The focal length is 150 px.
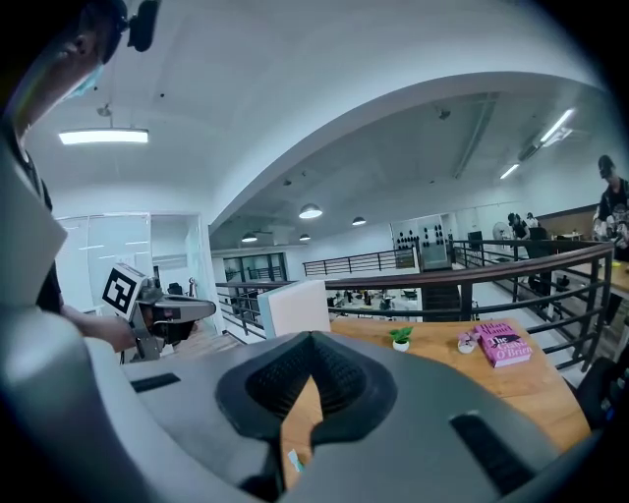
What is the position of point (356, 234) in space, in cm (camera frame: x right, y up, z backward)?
(172.4, 93.8, -592.1)

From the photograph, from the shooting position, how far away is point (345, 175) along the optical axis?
11.967ft

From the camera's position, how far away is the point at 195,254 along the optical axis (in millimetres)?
2628

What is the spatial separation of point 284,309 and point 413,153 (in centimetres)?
428.7

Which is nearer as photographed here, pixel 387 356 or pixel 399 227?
pixel 387 356

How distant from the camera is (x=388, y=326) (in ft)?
2.217

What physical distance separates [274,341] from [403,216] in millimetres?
5933

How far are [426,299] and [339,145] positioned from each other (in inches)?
155.40

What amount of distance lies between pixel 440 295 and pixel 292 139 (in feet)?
14.348

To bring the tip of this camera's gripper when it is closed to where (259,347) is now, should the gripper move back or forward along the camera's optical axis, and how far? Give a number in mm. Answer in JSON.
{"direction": "back", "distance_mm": 31}

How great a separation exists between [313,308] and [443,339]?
56.2cm

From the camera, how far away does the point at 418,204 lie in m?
4.359

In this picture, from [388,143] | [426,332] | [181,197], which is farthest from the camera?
[388,143]

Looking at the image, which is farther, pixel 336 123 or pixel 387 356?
pixel 336 123

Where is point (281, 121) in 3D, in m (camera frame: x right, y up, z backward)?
(-0.322, 1.340, -1.143)

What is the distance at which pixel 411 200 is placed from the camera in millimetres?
4412

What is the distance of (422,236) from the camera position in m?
4.987

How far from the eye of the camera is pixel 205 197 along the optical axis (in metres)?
2.305

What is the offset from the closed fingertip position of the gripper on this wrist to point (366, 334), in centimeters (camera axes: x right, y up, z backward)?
(26.0, -32.5, -54.9)

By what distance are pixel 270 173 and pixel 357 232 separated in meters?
5.014

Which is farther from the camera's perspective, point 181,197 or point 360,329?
point 181,197

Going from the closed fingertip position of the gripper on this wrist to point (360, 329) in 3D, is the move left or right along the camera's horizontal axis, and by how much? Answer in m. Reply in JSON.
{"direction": "right", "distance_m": 0.248}

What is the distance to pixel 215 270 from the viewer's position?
437.9 cm

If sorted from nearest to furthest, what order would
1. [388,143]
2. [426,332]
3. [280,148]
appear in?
[426,332], [280,148], [388,143]

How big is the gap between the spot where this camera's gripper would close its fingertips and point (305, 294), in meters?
0.394

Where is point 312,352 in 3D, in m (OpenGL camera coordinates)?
(-0.002, -0.070, -0.098)

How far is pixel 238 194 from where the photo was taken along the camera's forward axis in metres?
1.652
